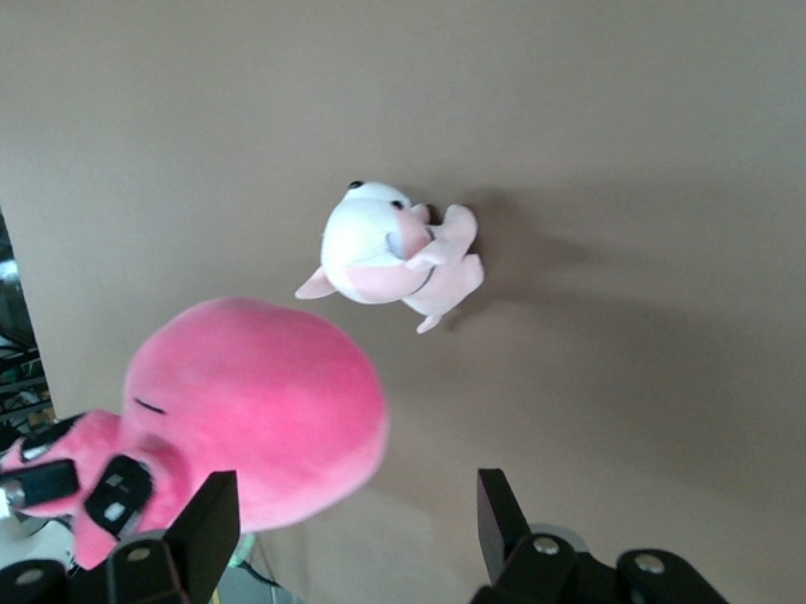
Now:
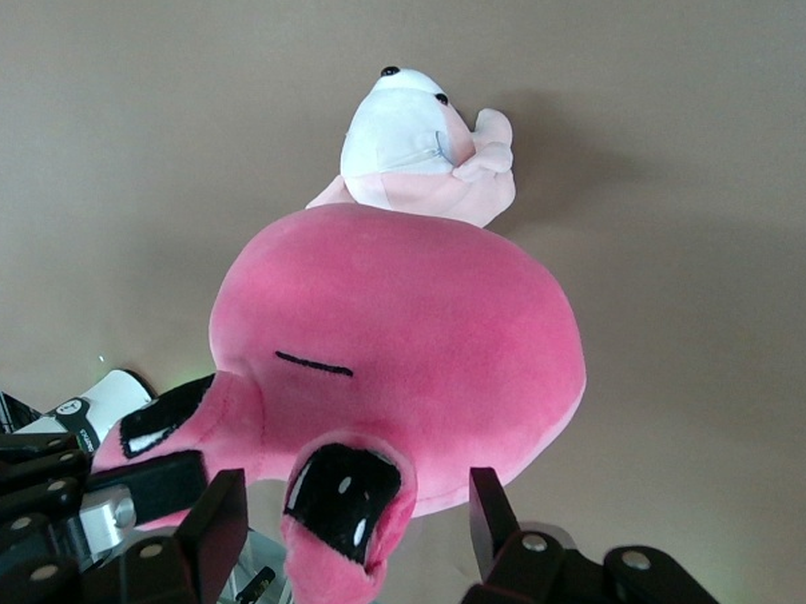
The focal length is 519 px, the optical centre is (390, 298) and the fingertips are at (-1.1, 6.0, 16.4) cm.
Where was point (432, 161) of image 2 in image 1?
[385, 256]
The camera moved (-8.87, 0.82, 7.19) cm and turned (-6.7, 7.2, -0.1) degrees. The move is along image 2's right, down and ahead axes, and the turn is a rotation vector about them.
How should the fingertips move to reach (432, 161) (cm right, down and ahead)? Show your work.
Same point in image 1: (385, 256)
Lens distortion: small
Corrected for the turn = (385, 256) rotated by (6.7, -7.2, 0.1) degrees = (319, 193)
Disparity in x = 319 - 432 = -113 px
Pixels from centre = 319 - 390 = -71 px
Depth = (focal length · move right - pixels from centre · move ahead) / disparity = (519 · (-8.87) - (-71) · 7.19) / (-113) = (-4603.53 - (-510.49)) / (-113) = -4093.04 / (-113) = 36.2 cm
Right of the camera = (x - centre x) · depth / focal length = (432 - 390) · 36.2 / 519 = 2.9 cm
Down from the camera = (y - centre y) · depth / focal length = (161 - 298) · 36.2 / 519 = -9.6 cm
From the fingertips = (right, down, depth) - fingertips = (2.9, -9.6, 36.2) - (-1.1, 6.0, 16.4) = (4.0, -15.6, 19.8) cm
Between the fingers? no
